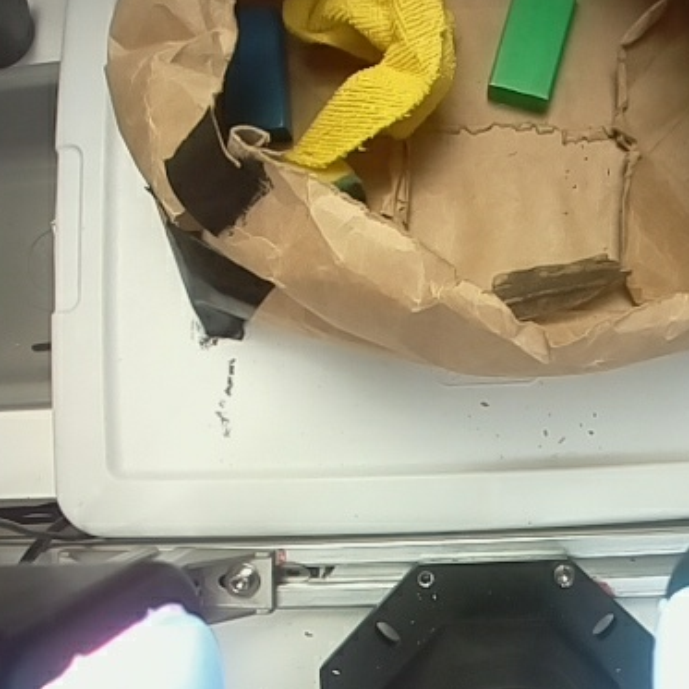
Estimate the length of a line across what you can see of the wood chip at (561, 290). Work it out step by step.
True size ≈ 2.3 cm
Edge pixels: (556, 264), (565, 311)
Apparent size = √((565 − 556)² + (311 − 264)²) = 48 px
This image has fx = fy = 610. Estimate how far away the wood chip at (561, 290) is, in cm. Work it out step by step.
Distance from the camera = focal length × true size ÷ apparent size = 610 × 2.3 ÷ 48 = 29.2 cm
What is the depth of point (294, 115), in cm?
30.0
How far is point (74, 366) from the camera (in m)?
0.291
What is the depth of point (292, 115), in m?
0.300
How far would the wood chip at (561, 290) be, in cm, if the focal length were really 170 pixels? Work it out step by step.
Distance from the camera = focal length × true size ÷ apparent size = 170 × 2.3 ÷ 48 = 8.1 cm
